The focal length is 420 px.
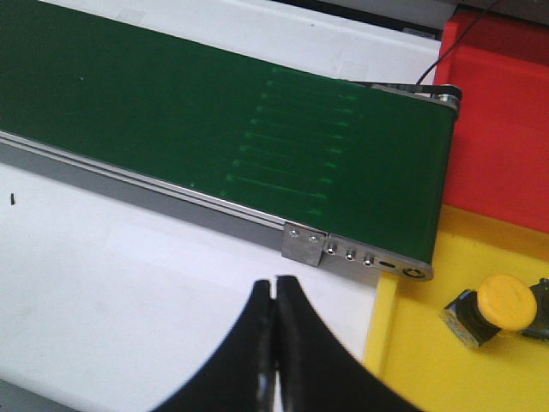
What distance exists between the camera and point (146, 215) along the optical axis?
400 millimetres

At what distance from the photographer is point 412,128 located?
0.365 m

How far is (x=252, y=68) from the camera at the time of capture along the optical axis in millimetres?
394

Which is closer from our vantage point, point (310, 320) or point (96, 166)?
point (310, 320)

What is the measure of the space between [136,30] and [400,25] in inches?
12.39

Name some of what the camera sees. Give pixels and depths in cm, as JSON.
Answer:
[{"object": "yellow tray", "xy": [413, 369], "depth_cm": 33.7}, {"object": "yellow button", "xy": [506, 302], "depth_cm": 28.7}, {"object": "red tray", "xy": [506, 129], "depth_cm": 44.9}]

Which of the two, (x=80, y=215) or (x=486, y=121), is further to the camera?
(x=486, y=121)

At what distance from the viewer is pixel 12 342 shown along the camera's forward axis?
344mm

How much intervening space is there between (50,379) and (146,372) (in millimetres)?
74

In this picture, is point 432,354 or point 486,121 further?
point 486,121

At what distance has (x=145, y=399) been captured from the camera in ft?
1.074

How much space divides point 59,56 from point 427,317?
0.403 metres

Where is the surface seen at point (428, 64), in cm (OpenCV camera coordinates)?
(18.2, -15.2, 49.4)

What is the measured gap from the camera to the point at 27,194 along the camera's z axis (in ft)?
1.336

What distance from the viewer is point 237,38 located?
0.511 meters

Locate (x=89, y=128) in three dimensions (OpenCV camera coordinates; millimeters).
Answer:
(-153, -57, 357)

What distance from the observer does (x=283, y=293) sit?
102 mm

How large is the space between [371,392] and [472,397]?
0.322 meters
